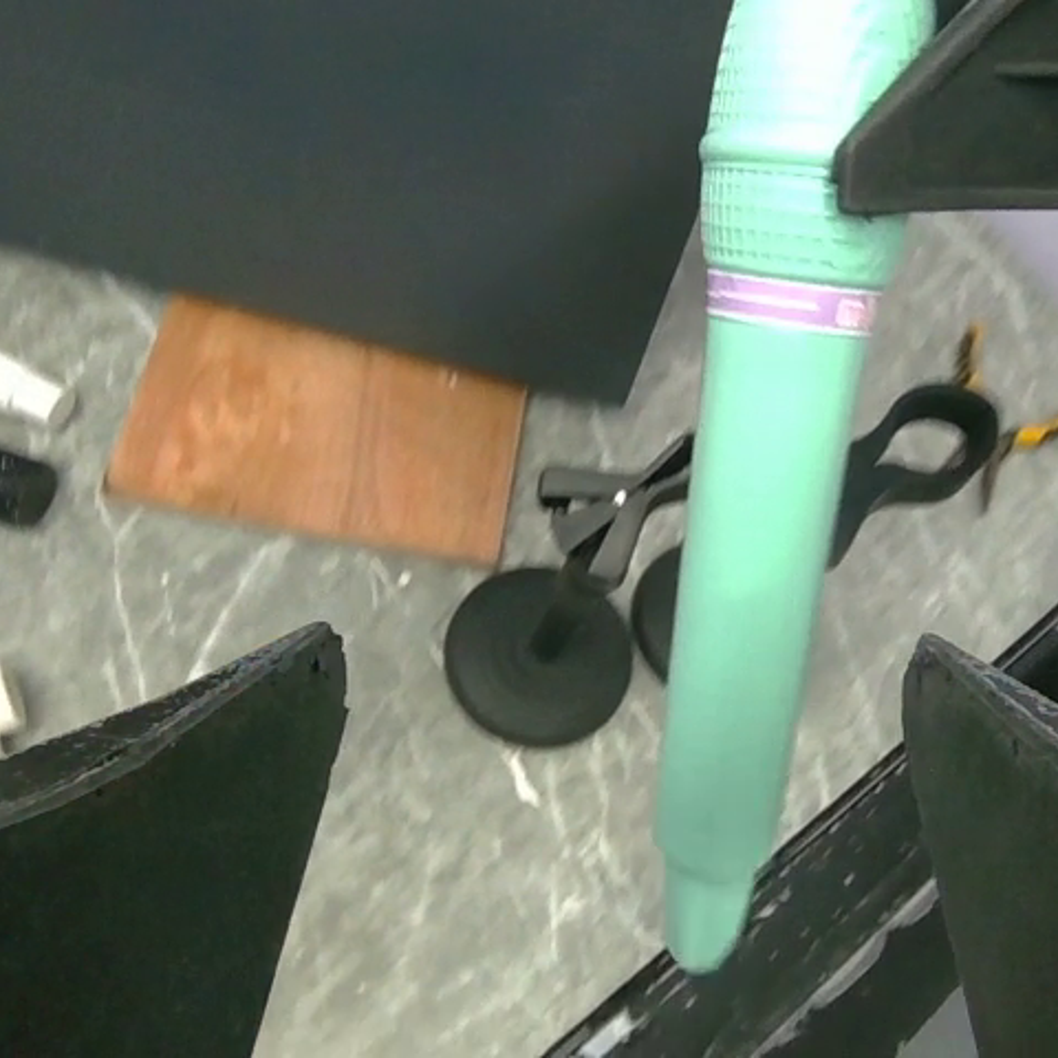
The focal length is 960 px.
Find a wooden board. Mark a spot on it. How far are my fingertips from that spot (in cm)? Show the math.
Where the fingertips would meet: at (624, 647), depth ≈ 14.9 cm
Wooden board: at (298, 430), depth ≈ 56.0 cm
Forward = object depth - fingertip depth = 56.0 - 14.9 = 41.1 cm
Right of the fingertips ≈ -20.9 cm
Down from the fingertips ≈ -7.9 cm
Total distance = √(forward² + right² + down²) = √(41.1² + (-20.9)² + (-7.9)²) = 46.8 cm
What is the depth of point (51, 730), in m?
0.476
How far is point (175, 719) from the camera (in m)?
0.101
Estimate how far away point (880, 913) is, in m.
0.556
